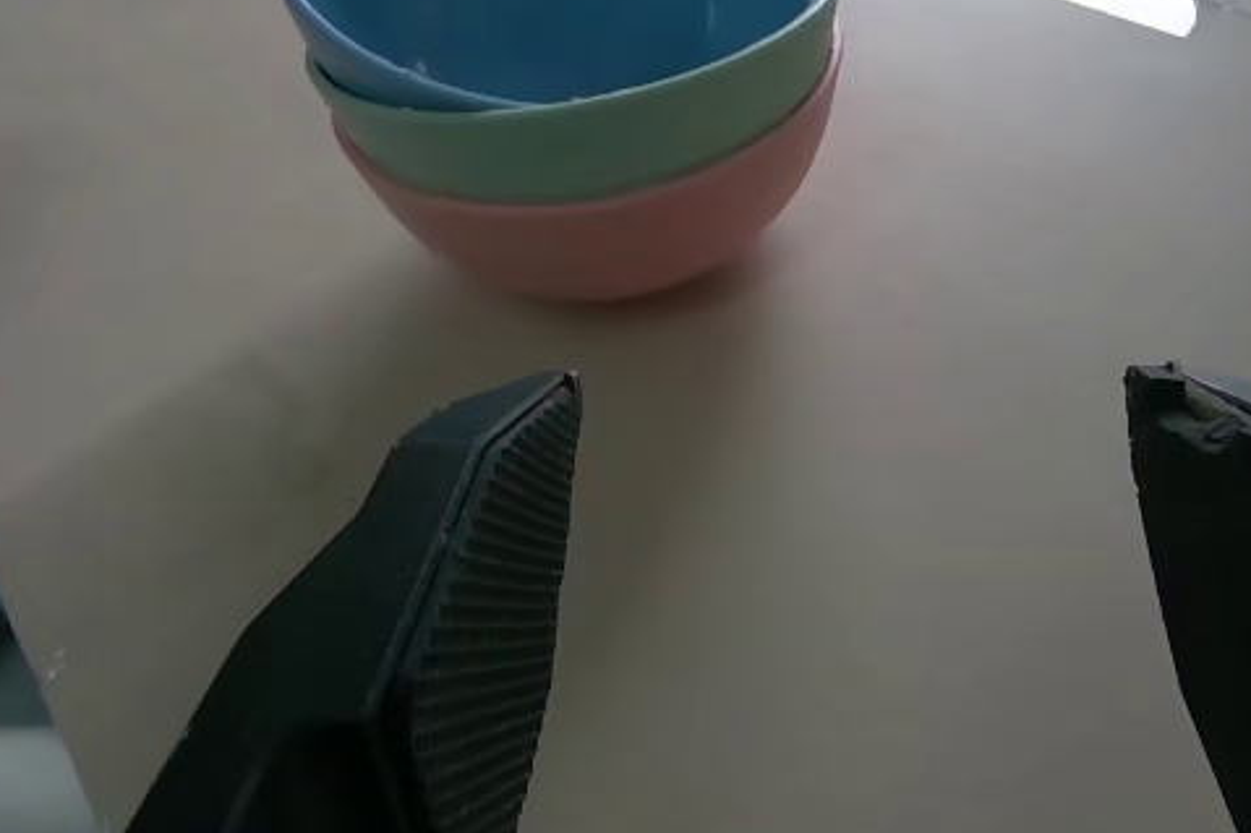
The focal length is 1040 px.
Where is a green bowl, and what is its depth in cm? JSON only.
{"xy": [622, 126], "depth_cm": 21.2}
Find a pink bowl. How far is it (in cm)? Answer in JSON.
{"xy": [604, 220], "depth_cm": 22.8}
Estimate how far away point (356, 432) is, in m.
0.251
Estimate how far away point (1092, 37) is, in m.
0.352
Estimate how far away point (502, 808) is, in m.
0.073
